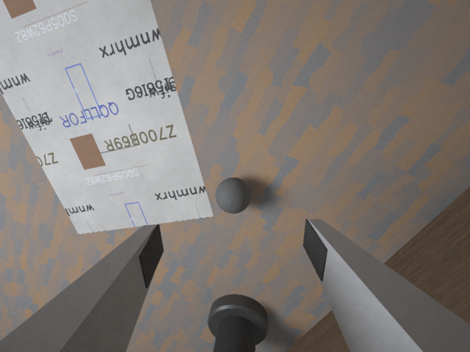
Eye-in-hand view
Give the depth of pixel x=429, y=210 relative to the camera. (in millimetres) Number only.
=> 227
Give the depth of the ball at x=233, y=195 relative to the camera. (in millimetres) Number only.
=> 209
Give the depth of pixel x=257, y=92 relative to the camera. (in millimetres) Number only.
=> 207
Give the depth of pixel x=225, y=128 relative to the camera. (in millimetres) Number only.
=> 224
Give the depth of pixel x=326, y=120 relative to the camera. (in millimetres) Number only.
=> 208
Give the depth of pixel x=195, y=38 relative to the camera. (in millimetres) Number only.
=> 198
